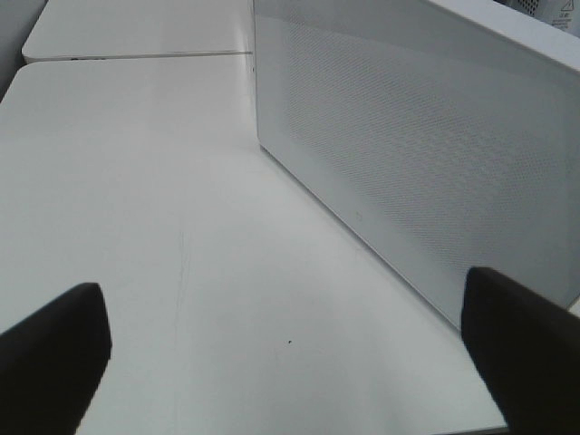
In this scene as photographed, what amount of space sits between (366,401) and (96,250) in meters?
0.28

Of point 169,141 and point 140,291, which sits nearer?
point 140,291

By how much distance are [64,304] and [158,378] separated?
274 mm

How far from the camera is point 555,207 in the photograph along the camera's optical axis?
24.6 centimetres

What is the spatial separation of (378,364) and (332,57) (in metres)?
0.24

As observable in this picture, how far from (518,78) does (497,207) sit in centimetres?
8.3

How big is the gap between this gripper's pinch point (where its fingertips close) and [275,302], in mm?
278

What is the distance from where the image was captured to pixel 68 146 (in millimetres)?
531

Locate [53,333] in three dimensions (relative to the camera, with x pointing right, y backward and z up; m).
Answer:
(-0.049, -0.094, -0.029)

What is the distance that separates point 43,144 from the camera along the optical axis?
0.53m

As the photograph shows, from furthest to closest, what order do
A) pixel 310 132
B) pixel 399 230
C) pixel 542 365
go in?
pixel 310 132 > pixel 399 230 > pixel 542 365

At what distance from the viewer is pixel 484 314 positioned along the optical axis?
0.11 meters

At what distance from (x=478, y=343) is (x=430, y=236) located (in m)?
0.24

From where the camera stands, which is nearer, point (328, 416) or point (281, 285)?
point (328, 416)

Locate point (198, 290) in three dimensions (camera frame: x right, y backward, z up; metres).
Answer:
(-0.080, -0.399, -0.083)

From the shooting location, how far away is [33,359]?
8.8 centimetres

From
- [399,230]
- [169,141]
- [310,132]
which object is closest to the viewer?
[399,230]

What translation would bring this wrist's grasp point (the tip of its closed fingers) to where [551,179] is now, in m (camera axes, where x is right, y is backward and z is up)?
(0.141, -0.120, 0.041)

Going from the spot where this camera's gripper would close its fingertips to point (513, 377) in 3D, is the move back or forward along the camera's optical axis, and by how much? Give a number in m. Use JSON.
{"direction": "back", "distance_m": 0.020}

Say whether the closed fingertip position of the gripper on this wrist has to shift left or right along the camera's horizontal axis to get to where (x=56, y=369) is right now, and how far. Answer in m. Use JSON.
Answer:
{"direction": "left", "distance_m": 0.049}

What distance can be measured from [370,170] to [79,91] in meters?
0.44

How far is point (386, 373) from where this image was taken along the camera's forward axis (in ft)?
1.15

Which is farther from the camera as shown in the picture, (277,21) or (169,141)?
(169,141)

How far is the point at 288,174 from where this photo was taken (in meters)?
0.50

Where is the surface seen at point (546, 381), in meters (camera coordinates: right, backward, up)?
(0.051, -0.088, -0.036)

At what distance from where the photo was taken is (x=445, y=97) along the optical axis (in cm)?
27.6

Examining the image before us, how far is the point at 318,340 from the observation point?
1.207 ft
